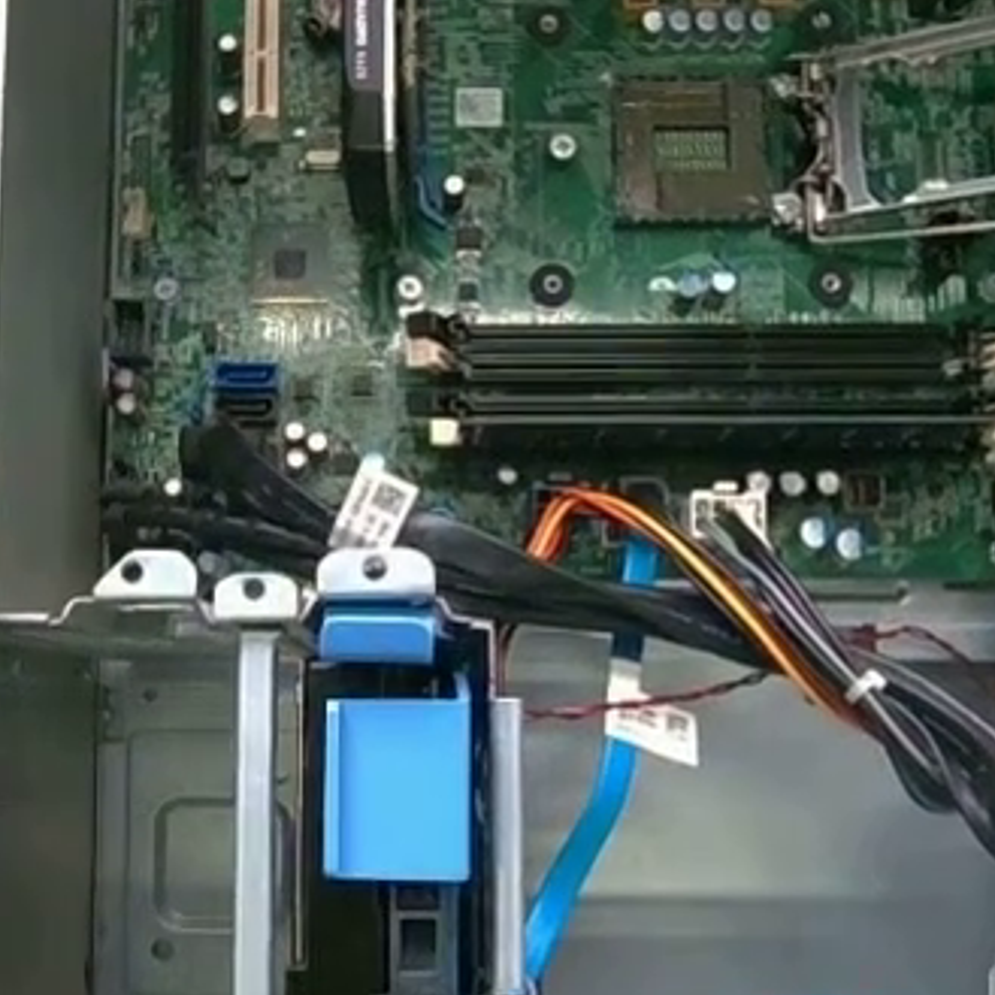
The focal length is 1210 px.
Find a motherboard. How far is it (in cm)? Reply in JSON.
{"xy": [485, 125], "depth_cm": 33.0}
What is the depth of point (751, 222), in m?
0.32
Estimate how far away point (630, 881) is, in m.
0.33
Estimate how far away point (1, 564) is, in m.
0.18
